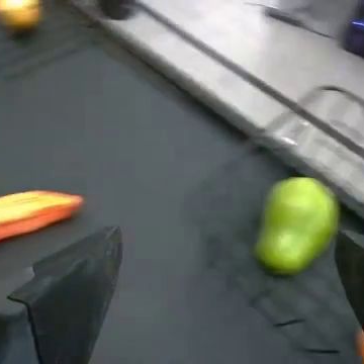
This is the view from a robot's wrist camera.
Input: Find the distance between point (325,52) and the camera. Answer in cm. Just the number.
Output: 210.8
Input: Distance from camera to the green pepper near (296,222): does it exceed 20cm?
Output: yes
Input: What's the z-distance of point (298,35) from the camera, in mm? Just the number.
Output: 2196
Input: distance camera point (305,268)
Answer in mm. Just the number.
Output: 338
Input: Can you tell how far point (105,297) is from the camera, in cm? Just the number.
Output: 9.3
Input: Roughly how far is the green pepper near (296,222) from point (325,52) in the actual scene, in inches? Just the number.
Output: 85.6
